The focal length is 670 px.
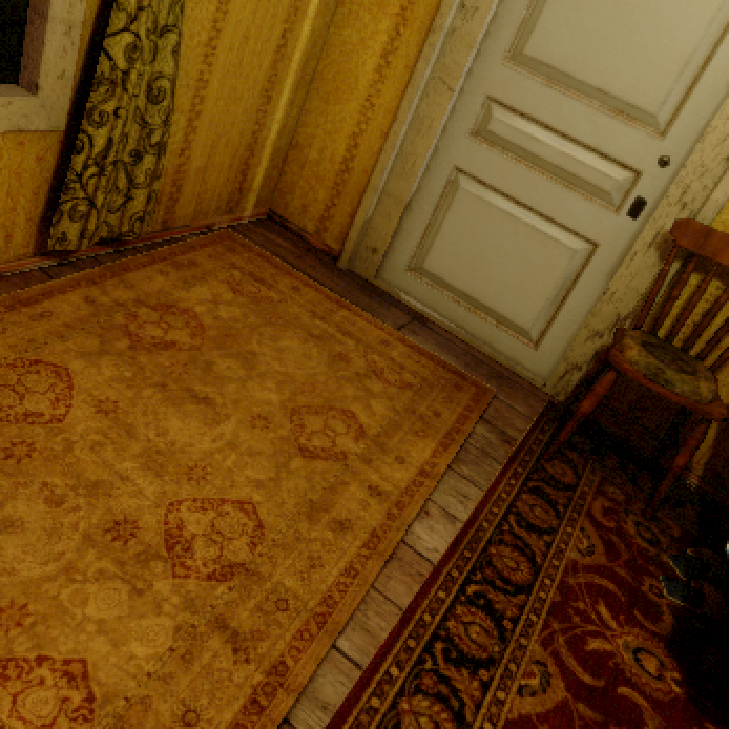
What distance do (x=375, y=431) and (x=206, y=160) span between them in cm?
157

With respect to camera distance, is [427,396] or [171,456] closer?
[171,456]

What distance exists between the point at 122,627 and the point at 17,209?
1.59m

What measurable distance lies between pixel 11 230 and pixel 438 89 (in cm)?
200

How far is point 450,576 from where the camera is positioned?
2170mm

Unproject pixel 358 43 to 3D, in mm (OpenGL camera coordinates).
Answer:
(-30, 1639, -3319)

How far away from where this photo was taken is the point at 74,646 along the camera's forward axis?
1.57 metres

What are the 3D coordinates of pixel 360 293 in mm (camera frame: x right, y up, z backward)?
(-20, 392, -3587)

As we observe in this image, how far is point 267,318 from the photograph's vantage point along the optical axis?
9.84ft

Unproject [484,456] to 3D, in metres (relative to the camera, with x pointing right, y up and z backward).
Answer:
(0.50, -0.37, -2.79)

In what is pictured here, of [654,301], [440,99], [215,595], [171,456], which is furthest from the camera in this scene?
[440,99]

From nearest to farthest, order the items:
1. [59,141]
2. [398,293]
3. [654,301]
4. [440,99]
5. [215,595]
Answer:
[215,595] → [59,141] → [654,301] → [440,99] → [398,293]

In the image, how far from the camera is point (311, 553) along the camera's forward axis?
6.66ft

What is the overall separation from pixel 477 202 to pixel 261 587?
2219 millimetres

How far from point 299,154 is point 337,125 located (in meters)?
0.29

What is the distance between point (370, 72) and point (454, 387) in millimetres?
1654

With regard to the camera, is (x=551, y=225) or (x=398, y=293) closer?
(x=551, y=225)

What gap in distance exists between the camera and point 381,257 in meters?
3.65

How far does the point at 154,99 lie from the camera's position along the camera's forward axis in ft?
8.24

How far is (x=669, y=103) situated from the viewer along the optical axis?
2.81 metres

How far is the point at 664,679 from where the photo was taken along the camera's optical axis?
7.08ft

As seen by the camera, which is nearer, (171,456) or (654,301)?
(171,456)

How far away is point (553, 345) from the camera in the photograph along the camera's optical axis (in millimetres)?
3400
